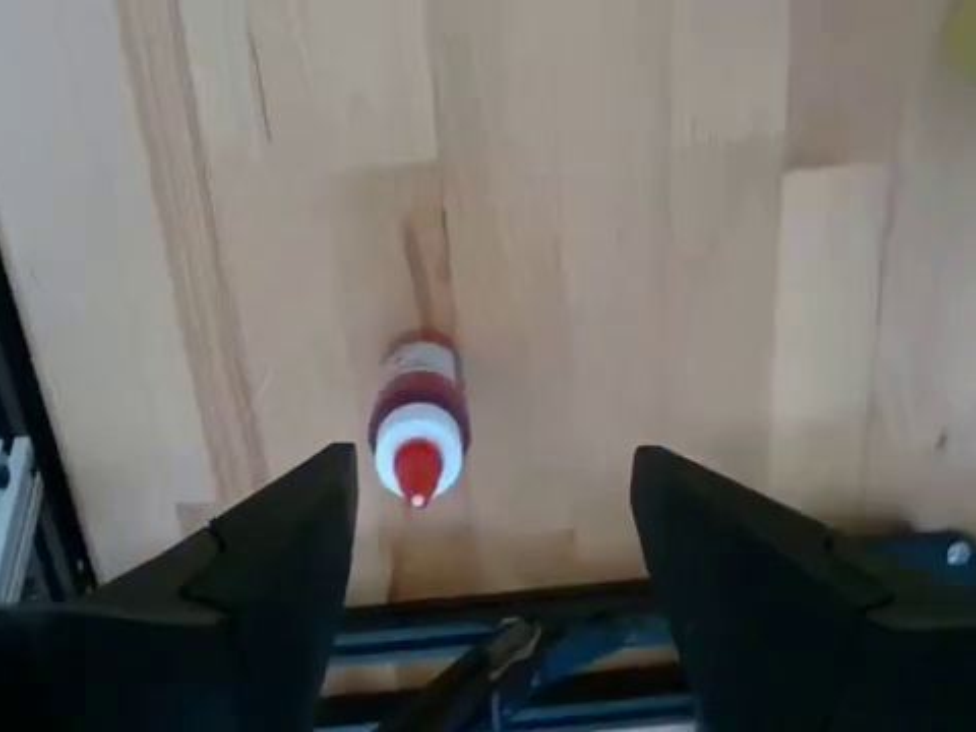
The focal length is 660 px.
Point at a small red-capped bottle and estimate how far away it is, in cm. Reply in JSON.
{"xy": [417, 415], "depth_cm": 20.7}
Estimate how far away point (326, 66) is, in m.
0.26
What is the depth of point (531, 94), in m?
0.26
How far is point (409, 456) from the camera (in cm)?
20.0
